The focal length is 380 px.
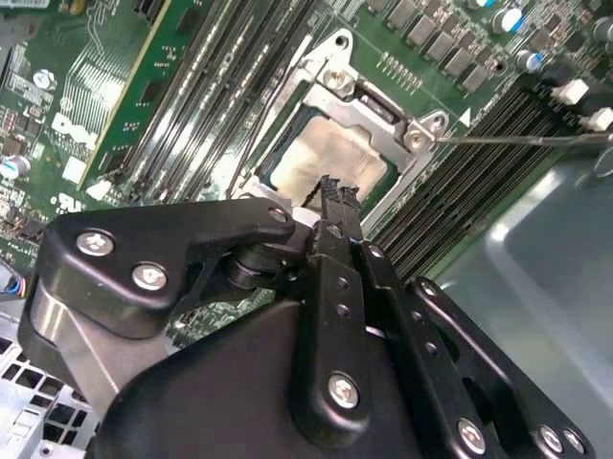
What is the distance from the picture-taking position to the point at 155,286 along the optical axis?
67mm

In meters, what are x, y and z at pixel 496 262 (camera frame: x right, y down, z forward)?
(0.096, 0.017, 0.188)

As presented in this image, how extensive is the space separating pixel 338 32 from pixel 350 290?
0.111m

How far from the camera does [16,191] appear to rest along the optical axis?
0.594ft

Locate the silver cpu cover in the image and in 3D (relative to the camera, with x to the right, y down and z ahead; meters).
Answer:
(397,177), at (0.044, -0.024, 0.180)

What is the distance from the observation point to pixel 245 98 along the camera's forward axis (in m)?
0.162

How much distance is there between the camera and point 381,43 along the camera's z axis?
155mm

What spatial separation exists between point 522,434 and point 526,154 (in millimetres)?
140

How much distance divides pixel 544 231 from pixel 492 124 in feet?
0.184

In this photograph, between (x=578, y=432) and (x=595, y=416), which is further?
(x=595, y=416)

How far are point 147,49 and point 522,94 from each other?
0.152 meters

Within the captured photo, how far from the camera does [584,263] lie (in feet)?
0.501

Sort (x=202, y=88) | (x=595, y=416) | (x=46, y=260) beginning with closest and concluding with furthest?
(x=46, y=260)
(x=595, y=416)
(x=202, y=88)

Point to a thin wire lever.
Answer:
(522,139)

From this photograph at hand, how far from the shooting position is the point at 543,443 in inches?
3.02

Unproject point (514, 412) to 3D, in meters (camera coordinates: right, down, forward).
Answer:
(0.048, 0.042, 0.085)

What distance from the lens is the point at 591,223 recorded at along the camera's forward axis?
15.9 cm

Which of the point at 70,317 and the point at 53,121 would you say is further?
the point at 53,121

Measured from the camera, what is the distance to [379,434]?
6.5 centimetres
